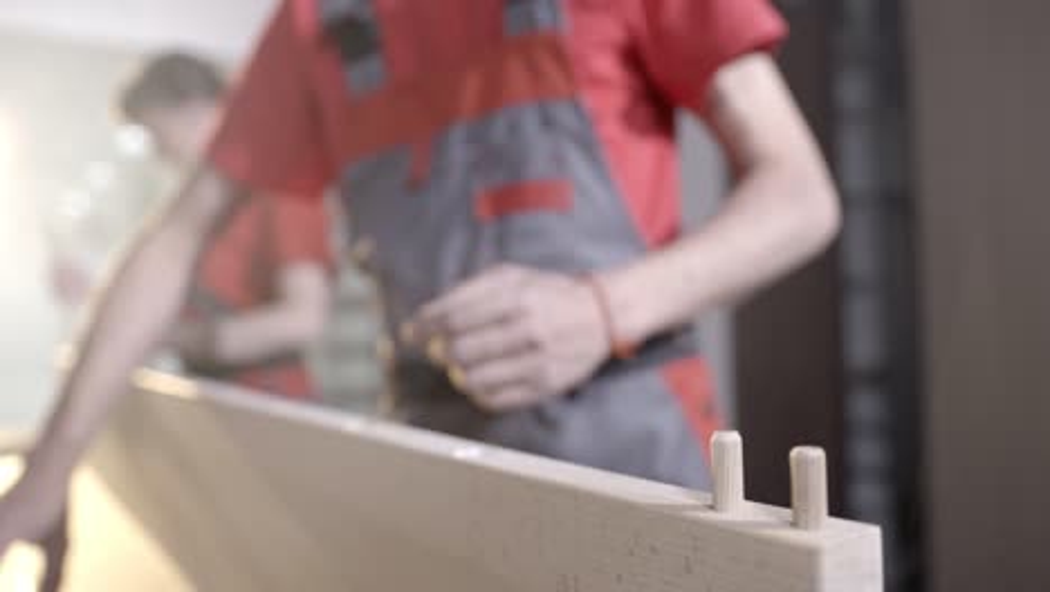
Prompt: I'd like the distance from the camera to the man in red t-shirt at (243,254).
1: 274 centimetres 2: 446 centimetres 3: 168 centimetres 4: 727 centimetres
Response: 1

